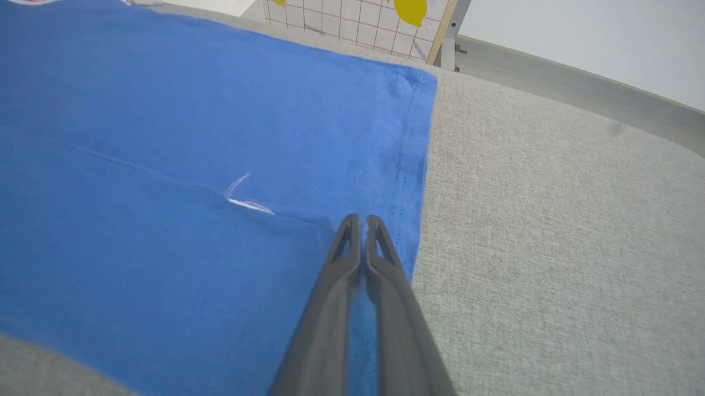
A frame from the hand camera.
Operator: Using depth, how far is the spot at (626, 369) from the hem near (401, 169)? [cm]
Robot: 15.1 centimetres
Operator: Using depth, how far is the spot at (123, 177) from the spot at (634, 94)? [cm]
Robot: 112.2 centimetres
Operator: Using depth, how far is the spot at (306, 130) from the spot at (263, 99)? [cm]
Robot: 3.5 centimetres
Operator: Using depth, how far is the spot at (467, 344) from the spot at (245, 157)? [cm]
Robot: 14.5 centimetres
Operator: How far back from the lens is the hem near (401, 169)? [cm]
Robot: 16.0 centimetres
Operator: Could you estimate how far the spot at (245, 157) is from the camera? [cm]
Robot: 14.9 centimetres
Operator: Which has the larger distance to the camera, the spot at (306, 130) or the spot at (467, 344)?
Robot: the spot at (306, 130)
